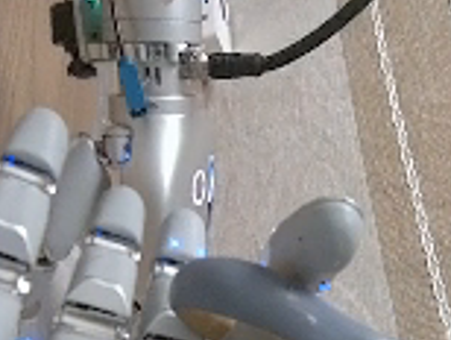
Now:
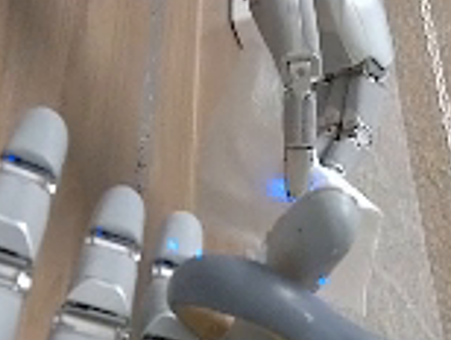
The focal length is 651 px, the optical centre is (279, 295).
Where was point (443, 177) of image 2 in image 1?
[398, 191]
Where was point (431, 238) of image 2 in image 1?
[387, 252]
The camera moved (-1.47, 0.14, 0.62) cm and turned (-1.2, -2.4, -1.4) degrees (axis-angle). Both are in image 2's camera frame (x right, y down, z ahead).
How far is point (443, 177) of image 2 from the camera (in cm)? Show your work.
In image 1: (398, 191)
Lens distortion: small, but non-square pixels can throw off triangulation
Depth ≈ 76.7 cm
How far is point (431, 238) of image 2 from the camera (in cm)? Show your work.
In image 1: (387, 252)
Lens distortion: small, but non-square pixels can throw off triangulation
Depth ≈ 73.5 cm
